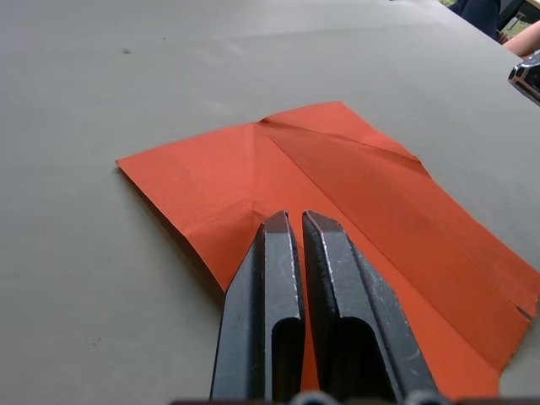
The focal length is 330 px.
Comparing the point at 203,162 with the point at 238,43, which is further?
the point at 238,43

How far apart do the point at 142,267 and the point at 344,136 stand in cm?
12.0

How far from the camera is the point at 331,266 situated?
0.068 metres

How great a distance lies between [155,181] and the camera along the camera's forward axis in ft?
0.396

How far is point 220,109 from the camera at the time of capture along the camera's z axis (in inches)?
6.67

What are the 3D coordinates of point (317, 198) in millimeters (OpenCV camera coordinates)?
(20, -1, 137)

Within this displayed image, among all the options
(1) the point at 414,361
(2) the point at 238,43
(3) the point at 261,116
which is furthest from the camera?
(2) the point at 238,43

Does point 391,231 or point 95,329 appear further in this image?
point 391,231

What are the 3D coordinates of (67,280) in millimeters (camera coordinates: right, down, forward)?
(-59, 23, 95)

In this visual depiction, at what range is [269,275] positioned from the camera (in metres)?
0.067

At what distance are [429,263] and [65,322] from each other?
130mm

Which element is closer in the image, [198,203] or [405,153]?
[198,203]

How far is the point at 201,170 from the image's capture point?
4.67 inches

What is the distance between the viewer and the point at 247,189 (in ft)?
0.396

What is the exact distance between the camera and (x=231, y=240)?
0.336 feet

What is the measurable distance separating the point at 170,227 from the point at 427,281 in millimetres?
100

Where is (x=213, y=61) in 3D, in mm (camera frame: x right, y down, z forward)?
(-34, -83, 198)

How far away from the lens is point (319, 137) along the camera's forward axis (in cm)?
16.6

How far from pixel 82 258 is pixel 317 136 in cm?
11.6

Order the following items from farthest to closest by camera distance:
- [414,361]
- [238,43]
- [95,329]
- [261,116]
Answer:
1. [238,43]
2. [261,116]
3. [95,329]
4. [414,361]

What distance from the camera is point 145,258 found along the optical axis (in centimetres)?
10.6

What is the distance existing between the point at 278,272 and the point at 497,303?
0.114 meters

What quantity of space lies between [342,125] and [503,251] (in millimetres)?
101
